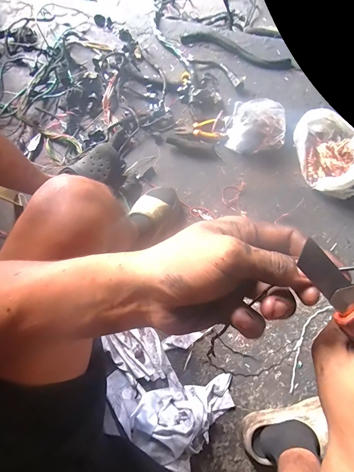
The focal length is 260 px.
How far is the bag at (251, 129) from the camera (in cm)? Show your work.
Endpoints: (225, 126), (285, 126)
Actual span ≈ 18.5 cm
Span in the image = 285 - 225 = 60 px
Depth = focal length * actual span / span in the image = 260 * 18.5 / 60 = 80.2 cm
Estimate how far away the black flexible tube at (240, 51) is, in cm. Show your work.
Endpoints: (184, 33), (292, 66)
Actual span ≈ 39.3 cm
Span in the image = sqrt((292 - 184)^2 + (66 - 33)^2) = 113 px
Depth = focal length * actual span / span in the image = 260 * 39.3 / 113 = 90.4 cm
